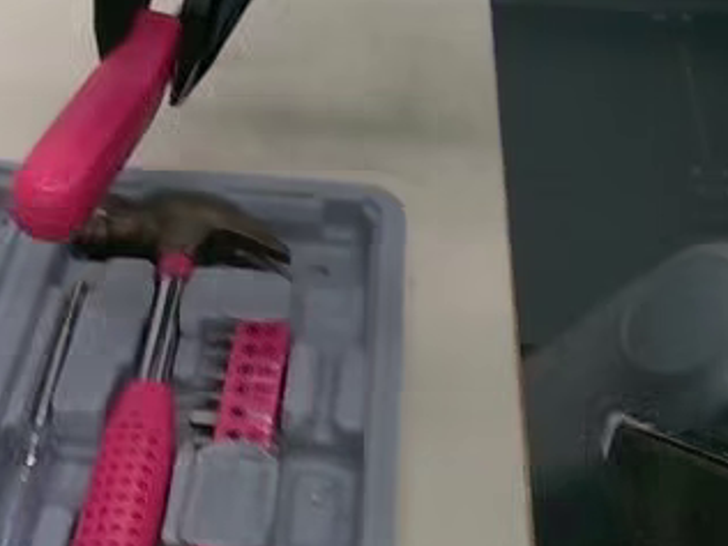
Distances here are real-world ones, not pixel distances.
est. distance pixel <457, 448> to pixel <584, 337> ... 19.6 cm
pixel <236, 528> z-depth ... 22.8 cm
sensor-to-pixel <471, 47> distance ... 42.6 cm
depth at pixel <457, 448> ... 27.5 cm
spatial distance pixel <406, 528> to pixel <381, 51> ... 23.6 cm
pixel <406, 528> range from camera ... 25.3 cm
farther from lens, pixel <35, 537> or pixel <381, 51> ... pixel <381, 51>
